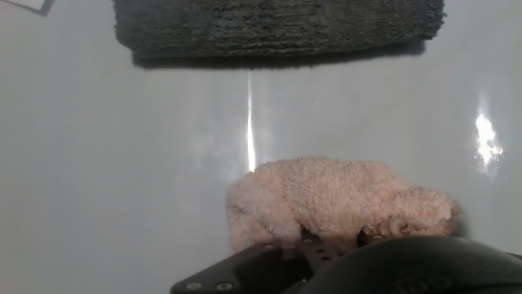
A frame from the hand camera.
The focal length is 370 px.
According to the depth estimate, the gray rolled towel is 20.6 centimeters from the camera.
